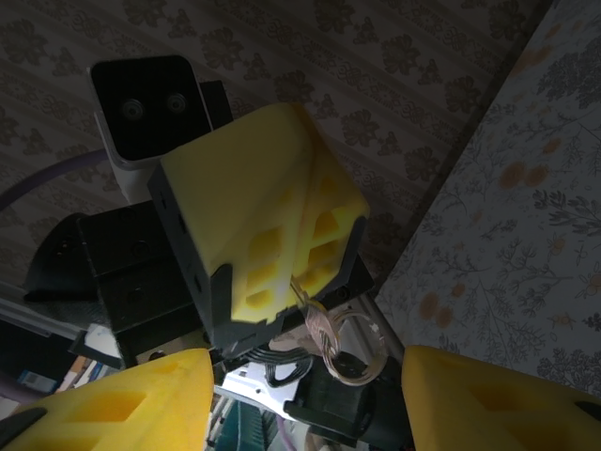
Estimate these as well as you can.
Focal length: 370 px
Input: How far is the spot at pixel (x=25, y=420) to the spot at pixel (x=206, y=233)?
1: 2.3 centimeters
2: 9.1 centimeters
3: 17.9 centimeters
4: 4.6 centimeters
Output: 4: 4.6 centimeters
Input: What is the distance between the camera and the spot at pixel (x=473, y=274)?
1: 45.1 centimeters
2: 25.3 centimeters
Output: 1: 45.1 centimeters
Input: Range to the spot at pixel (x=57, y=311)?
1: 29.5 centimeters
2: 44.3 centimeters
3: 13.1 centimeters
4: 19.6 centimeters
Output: 4: 19.6 centimeters
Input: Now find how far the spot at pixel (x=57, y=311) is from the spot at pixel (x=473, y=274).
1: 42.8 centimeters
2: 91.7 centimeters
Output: 1: 42.8 centimeters
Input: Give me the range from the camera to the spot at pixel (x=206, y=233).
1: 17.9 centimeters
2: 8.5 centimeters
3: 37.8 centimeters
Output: 2: 8.5 centimeters
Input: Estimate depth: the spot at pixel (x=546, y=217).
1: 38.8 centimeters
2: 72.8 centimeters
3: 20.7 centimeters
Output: 1: 38.8 centimeters
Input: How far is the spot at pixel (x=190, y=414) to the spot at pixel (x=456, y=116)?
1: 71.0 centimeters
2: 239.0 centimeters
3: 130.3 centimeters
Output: 1: 71.0 centimeters
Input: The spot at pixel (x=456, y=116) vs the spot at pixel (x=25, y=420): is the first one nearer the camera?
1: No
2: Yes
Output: 1: No
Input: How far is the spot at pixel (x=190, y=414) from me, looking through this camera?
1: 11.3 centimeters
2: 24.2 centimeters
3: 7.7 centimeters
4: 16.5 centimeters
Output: 3: 7.7 centimeters
